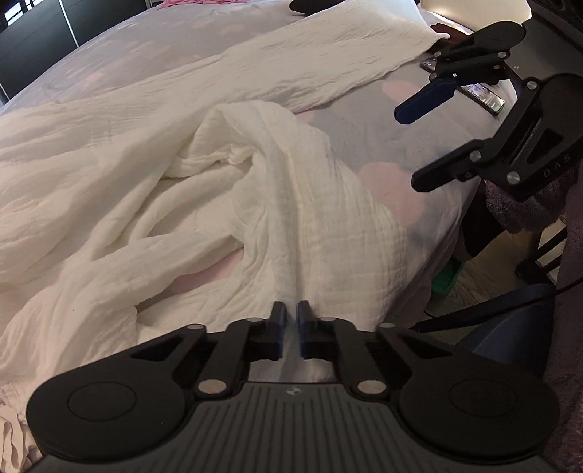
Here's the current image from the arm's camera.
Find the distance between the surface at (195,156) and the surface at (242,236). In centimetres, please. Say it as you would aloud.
nine centimetres
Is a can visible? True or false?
false
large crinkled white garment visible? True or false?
true
